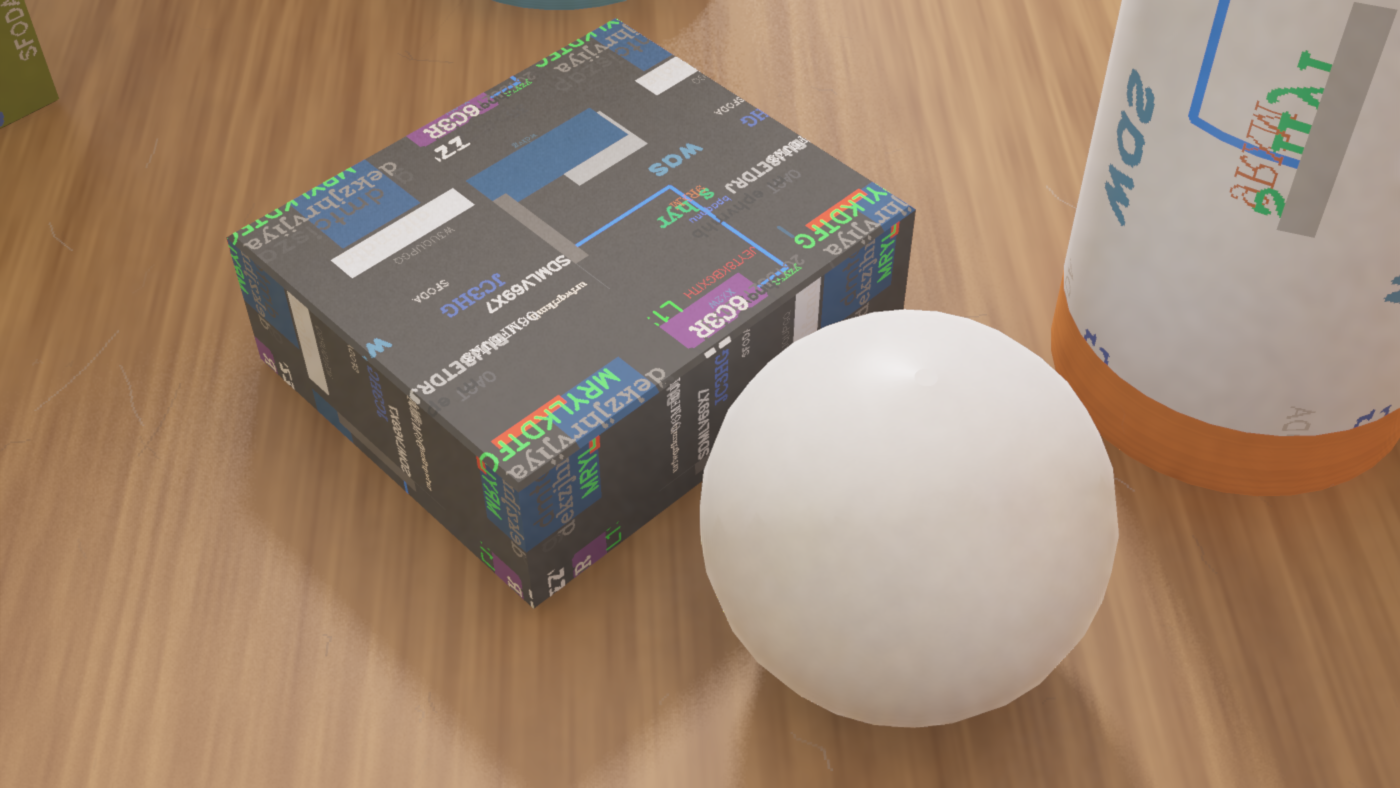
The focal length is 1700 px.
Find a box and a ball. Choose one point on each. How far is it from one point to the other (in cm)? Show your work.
Box: pixel (564, 294), depth: about 26.1 cm
Ball: pixel (909, 518), depth: about 20.5 cm
Gap in the image plane: about 5.5 cm
Depth gap = 26.1 - 20.5 = 5.6 cm
Straight-line distance = sqrt(gap in the image plane^2 + depth gap^2) = sqrt(5.5^2 + 5.6^2) = 7.8 cm
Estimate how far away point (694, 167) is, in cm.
28.0
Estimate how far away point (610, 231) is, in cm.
27.0
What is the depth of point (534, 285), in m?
0.262
